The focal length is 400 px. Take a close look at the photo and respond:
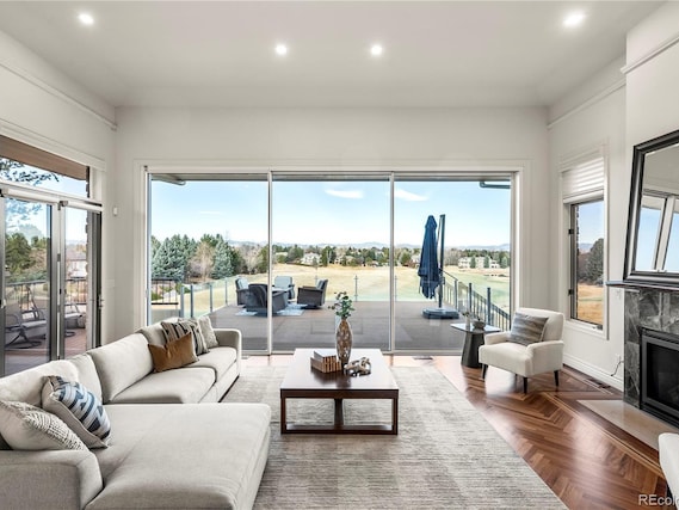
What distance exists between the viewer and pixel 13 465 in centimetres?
164

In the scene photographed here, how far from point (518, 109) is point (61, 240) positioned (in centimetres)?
609

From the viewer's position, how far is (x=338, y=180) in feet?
18.7

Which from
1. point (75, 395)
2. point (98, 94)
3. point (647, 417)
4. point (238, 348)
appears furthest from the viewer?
point (98, 94)

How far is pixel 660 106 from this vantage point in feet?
11.1

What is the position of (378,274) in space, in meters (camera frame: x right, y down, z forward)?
(0.57, 0.28, 5.73)

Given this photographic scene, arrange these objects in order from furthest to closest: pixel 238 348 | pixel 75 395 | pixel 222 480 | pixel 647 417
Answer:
pixel 238 348, pixel 647 417, pixel 75 395, pixel 222 480

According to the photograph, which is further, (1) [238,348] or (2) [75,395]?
(1) [238,348]

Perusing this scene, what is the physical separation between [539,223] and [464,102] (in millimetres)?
1992

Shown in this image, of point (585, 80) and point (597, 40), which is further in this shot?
point (585, 80)

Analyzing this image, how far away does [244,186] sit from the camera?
18.7ft

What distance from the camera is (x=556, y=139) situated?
5.40 m

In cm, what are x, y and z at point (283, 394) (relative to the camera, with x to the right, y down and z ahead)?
(-43, 106, 300)

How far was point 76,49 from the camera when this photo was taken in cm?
407

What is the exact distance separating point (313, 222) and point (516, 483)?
4.01 metres

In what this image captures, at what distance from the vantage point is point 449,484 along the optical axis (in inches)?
95.1

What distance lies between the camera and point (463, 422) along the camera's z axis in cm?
331

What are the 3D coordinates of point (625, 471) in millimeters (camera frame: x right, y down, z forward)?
(1871, 1412, 2617)

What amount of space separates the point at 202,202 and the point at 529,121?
477 centimetres

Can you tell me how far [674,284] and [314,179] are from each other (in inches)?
163

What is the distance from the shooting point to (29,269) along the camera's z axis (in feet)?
13.2

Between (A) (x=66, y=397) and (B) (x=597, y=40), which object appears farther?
(B) (x=597, y=40)

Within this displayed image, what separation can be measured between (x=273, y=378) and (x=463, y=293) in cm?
298
